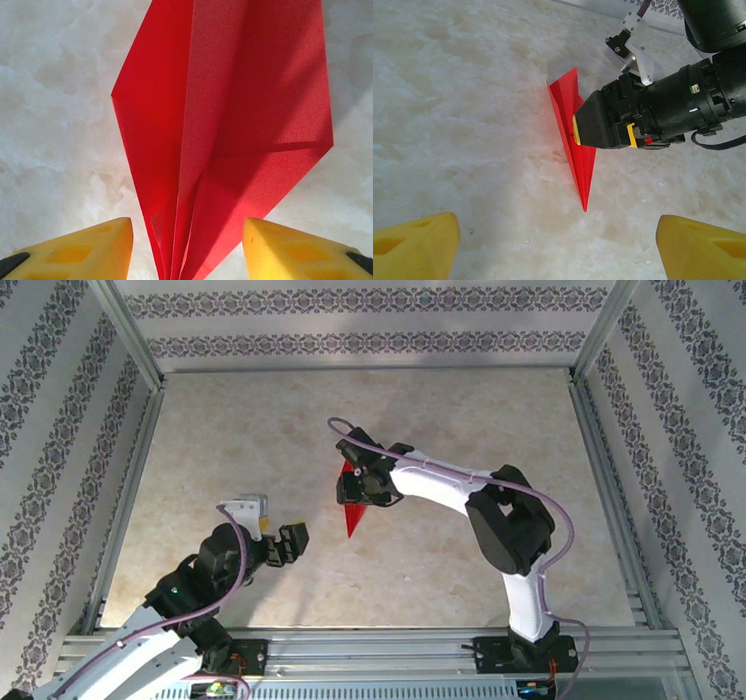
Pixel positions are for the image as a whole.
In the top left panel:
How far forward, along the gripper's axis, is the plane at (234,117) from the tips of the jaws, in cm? 3.9 centimetres
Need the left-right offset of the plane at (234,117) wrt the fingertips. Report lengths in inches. right by 0.9 inches
